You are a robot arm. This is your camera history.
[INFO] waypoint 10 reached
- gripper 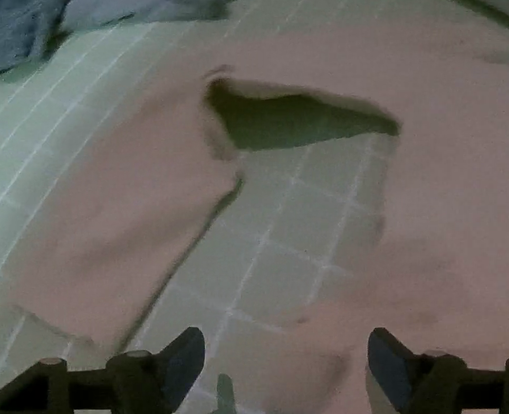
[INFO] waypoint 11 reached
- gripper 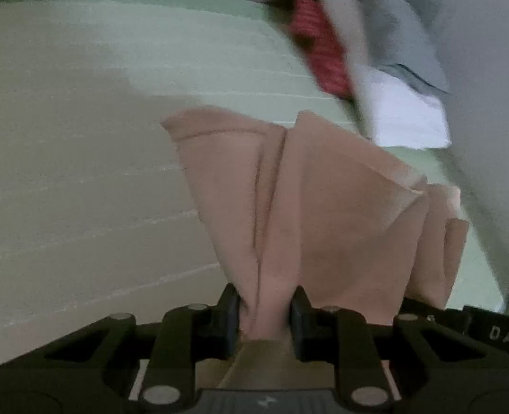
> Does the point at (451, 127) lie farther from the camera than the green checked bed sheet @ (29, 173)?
yes
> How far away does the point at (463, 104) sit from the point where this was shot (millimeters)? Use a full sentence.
The distance between the camera and the point at (463, 104) comes out to 618 mm.
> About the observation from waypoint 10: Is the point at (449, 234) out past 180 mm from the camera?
yes
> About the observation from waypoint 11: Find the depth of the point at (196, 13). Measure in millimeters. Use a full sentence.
Along the camera's viewing axis, the point at (196, 13) is 471 mm out.
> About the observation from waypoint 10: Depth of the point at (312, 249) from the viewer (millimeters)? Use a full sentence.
Looking through the camera, the point at (312, 249) is about 245 mm away.
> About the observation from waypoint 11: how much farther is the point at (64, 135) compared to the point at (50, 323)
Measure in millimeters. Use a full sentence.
From the viewpoint, the point at (64, 135) is farther than the point at (50, 323) by approximately 76 mm.
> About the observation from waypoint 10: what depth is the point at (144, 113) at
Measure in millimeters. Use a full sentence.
The camera sees the point at (144, 113) at a depth of 296 mm.
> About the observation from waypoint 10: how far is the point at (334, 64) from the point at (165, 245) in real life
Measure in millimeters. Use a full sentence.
A string stretched from the point at (165, 245) to the point at (334, 64) would measure 216 mm.
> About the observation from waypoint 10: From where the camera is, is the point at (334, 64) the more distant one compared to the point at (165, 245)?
yes
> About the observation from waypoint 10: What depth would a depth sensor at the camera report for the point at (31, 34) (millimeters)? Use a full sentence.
From the lens, the point at (31, 34) is about 302 mm away.
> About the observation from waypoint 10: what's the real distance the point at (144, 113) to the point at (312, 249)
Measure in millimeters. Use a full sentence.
A straight line from the point at (144, 113) to the point at (312, 249) would be 168 mm long.
